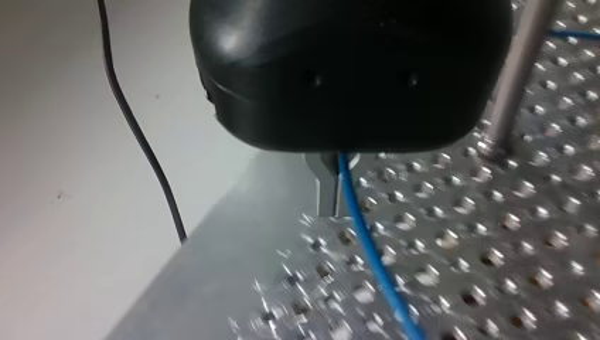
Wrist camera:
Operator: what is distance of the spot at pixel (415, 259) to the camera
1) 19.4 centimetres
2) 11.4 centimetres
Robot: 1
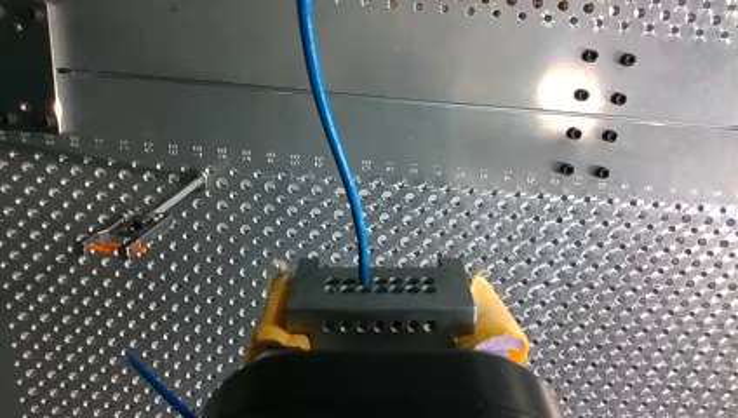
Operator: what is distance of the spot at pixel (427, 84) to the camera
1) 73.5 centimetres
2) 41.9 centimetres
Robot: 2
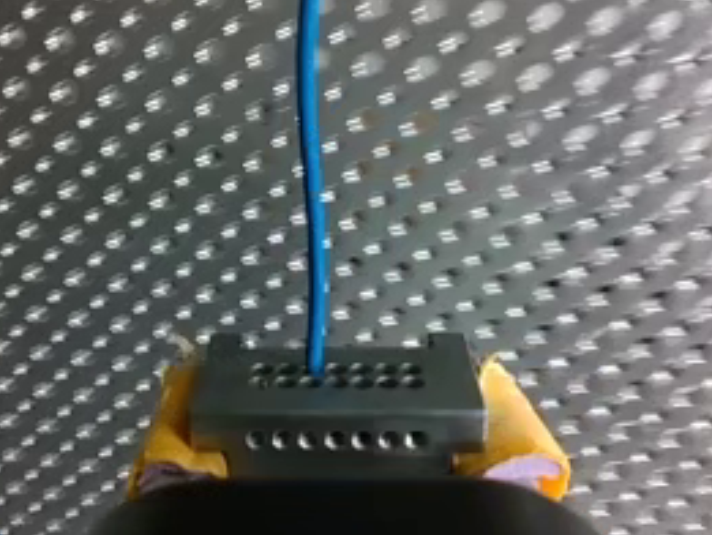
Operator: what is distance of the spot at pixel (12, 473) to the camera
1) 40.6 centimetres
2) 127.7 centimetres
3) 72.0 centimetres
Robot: 1
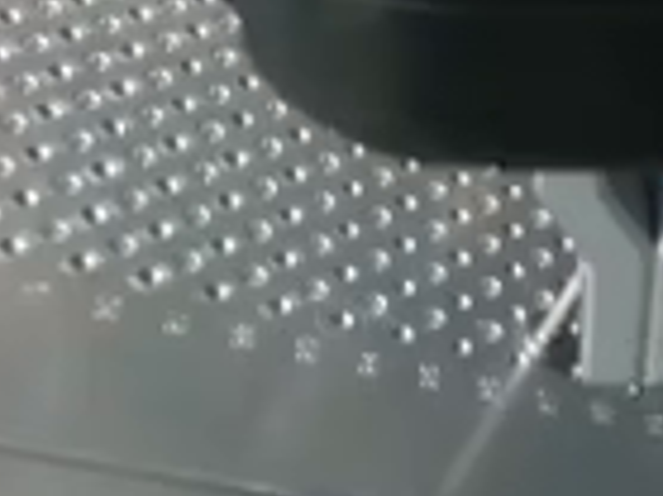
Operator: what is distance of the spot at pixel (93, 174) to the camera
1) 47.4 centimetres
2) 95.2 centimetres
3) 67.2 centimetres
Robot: 1
